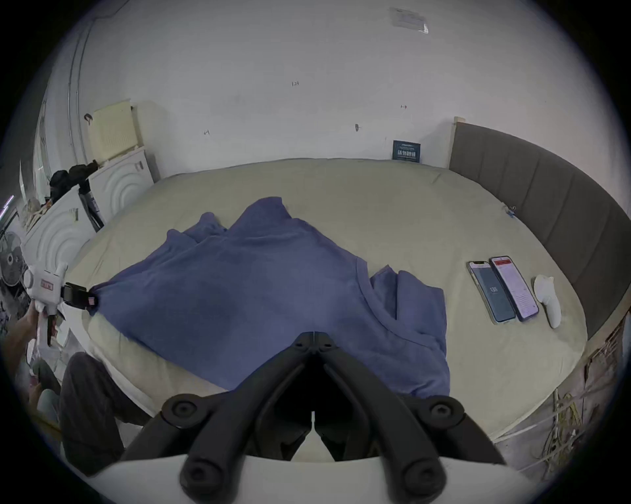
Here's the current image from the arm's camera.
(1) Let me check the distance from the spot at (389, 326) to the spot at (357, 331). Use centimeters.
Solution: Roughly 4.3 centimeters in a straight line.
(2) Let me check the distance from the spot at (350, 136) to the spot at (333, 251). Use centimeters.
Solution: Roughly 92.9 centimeters in a straight line.
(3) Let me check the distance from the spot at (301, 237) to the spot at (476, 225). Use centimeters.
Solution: Roughly 46.7 centimeters in a straight line.
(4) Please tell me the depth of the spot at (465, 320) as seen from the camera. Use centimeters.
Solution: Depth: 21.8 centimeters.
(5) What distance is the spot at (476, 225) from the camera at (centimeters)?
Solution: About 38.2 centimeters.
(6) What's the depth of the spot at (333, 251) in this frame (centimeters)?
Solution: That's 31.2 centimeters.
